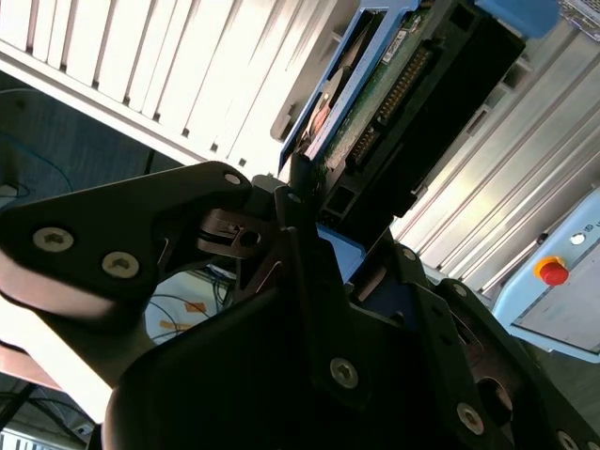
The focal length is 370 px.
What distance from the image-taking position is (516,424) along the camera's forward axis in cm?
9.1

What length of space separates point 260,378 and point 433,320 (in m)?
0.049

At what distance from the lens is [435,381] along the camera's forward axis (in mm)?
77

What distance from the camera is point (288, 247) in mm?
97

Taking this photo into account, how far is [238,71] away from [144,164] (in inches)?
43.38

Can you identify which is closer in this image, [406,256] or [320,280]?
[320,280]

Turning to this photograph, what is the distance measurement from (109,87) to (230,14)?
0.575ft

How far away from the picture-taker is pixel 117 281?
68 millimetres

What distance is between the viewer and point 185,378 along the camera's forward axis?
2.40 inches

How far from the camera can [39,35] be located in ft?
1.378

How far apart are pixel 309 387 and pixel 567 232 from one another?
0.500 m

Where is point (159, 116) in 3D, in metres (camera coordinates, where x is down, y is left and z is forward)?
(-0.137, 0.176, 0.463)

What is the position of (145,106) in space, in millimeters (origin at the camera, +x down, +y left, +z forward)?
(-146, 190, 454)

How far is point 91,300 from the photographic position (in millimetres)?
65

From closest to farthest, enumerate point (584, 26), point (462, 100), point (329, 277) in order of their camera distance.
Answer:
point (329, 277) < point (462, 100) < point (584, 26)

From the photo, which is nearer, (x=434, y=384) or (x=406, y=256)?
(x=434, y=384)

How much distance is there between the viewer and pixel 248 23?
39.7 centimetres

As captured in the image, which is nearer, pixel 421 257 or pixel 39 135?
pixel 421 257

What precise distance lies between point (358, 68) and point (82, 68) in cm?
42.5

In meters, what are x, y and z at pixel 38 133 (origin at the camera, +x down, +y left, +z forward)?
(-0.341, 0.979, 1.373)

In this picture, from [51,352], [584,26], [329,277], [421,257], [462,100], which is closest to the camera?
[51,352]

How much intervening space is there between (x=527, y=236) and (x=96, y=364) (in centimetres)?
55.6

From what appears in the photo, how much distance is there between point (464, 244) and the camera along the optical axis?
515 mm
